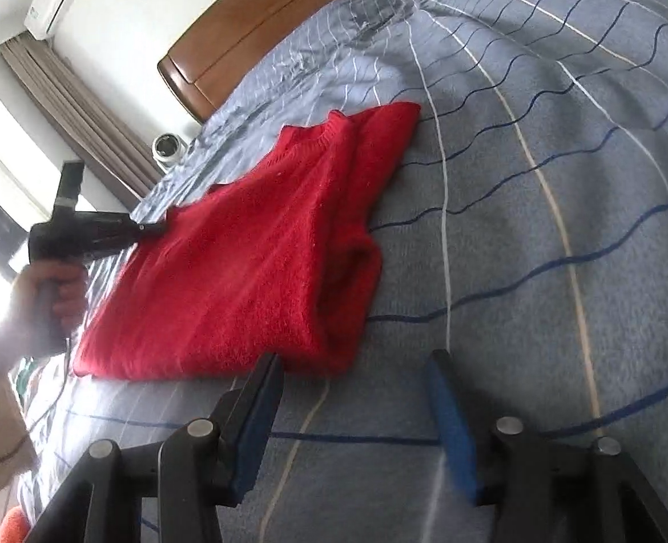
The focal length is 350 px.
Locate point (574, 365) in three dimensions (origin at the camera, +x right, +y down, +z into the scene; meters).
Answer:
(0.061, 0.024, 0.073)

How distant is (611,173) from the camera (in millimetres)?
97

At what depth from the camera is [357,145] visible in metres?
0.20

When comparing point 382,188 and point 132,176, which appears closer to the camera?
point 382,188

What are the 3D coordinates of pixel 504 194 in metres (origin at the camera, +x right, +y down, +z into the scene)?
(0.070, -0.032, 0.131)

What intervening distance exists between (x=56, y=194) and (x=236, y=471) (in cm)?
38.3

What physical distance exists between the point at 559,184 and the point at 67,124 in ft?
9.26

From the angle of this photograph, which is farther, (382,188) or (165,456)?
(382,188)

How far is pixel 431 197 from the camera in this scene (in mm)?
161

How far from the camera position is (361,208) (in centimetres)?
16.8

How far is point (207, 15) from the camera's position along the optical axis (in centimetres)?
144.3

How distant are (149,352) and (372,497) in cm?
16.6

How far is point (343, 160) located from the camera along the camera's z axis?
18.8 centimetres

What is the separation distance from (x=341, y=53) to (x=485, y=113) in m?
0.69

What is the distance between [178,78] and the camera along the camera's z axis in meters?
1.74

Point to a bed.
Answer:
(603, 197)

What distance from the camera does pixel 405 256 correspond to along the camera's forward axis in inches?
5.54

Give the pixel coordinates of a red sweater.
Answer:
[245, 260]

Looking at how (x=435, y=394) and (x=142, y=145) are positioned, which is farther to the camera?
(x=142, y=145)
